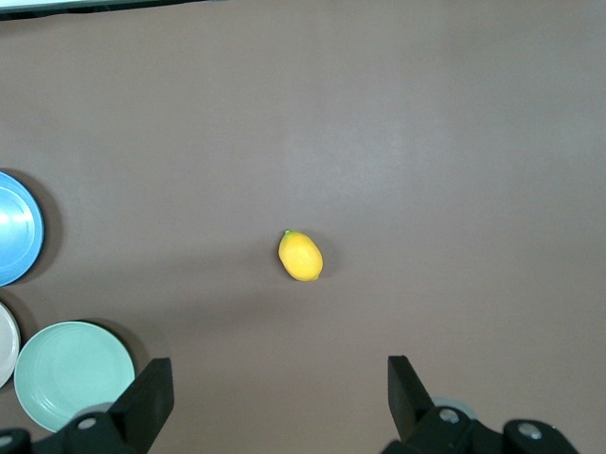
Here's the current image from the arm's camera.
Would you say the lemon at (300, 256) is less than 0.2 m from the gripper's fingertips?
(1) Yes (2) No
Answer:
2
